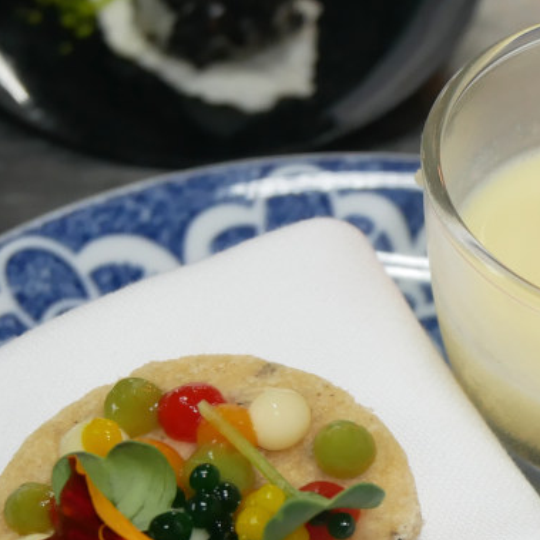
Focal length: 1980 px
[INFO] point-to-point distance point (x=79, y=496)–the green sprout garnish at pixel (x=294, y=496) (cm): 2.8
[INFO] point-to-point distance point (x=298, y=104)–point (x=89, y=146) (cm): 4.3
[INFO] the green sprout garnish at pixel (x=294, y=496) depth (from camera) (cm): 25.7
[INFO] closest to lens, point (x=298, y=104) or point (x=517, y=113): point (x=517, y=113)
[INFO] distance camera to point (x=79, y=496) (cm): 25.7
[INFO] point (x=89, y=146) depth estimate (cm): 39.7
